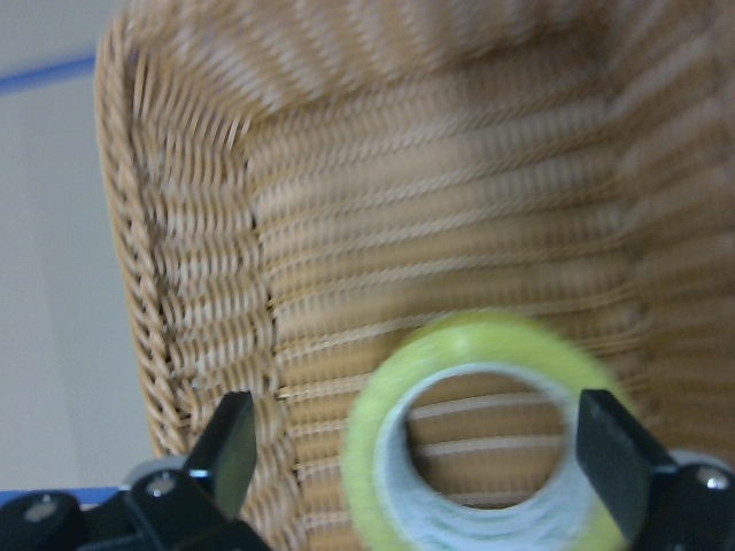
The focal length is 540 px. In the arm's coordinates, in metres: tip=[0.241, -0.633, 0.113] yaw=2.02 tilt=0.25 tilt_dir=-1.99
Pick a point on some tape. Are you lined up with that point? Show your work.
Tape: pixel (399, 513)
Where the gripper would land: (431, 370)
Gap right in the picture ≈ -0.014 m
Gap up in the picture ≈ -0.061 m
Picture right, in the arm's axes = (cos(yaw), sin(yaw)) = (cos(2.02), sin(2.02)) = (-0.434, 0.901)
Picture up, in the arm's axes = (-sin(yaw), cos(yaw)) = (-0.901, -0.434)
Move = gap right * picture right + gap up * picture up = -0.014 * (-0.434, 0.901) + (-0.061) * (-0.901, -0.434) = (0.061, 0.014) m
Goal = tip + move = (0.241, -0.633) + (0.061, 0.014) = (0.302, -0.619) m
Distance to move = sqrt(0.061^2 + 0.014^2) = 0.063 m
Lined up (within 0.02 m)? 0.063 >= 0.02, so no
